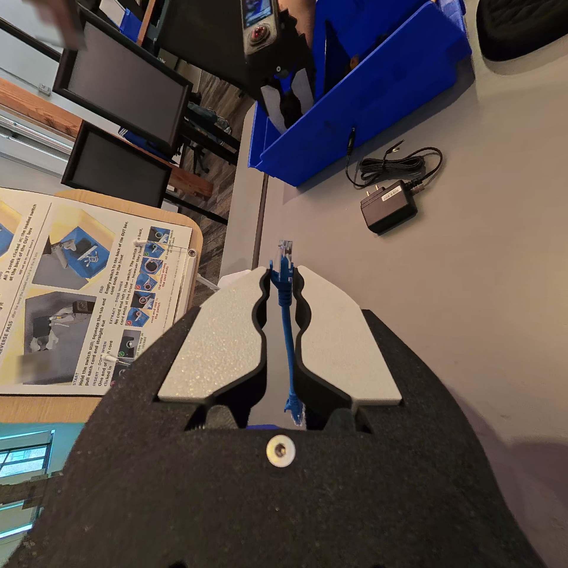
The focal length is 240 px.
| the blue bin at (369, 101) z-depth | 29 cm. |
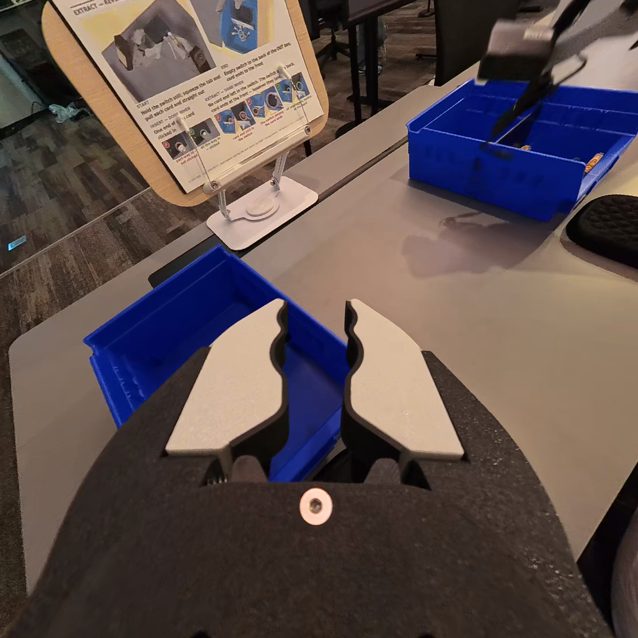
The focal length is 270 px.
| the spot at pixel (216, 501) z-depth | 5 cm. |
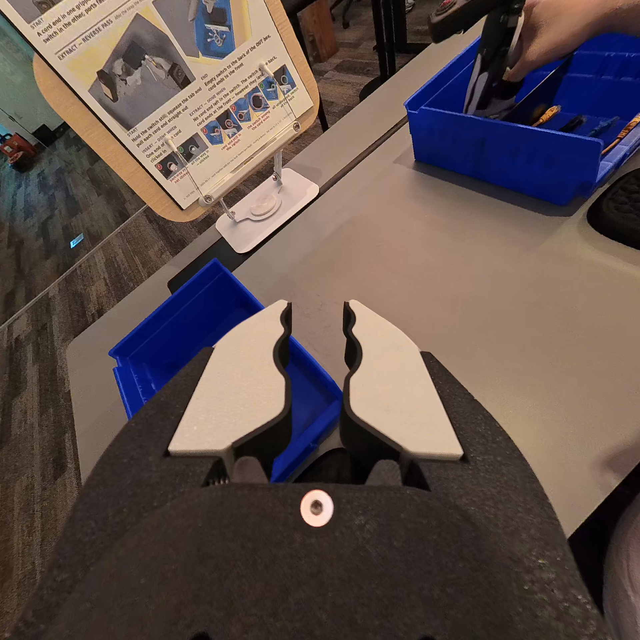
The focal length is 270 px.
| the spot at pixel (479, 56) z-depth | 39 cm. |
